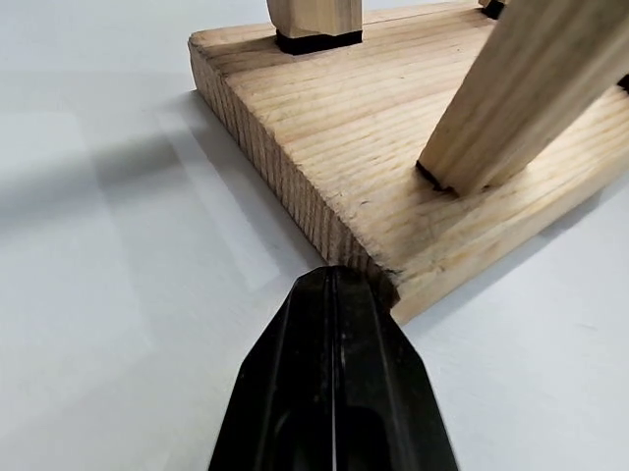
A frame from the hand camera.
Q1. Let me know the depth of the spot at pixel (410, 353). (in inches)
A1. approx. 2.4 inches

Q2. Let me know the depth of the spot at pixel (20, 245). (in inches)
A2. approx. 4.1 inches

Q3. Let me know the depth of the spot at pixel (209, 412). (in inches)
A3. approx. 3.4 inches

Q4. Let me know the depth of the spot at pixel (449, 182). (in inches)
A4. approx. 4.1 inches

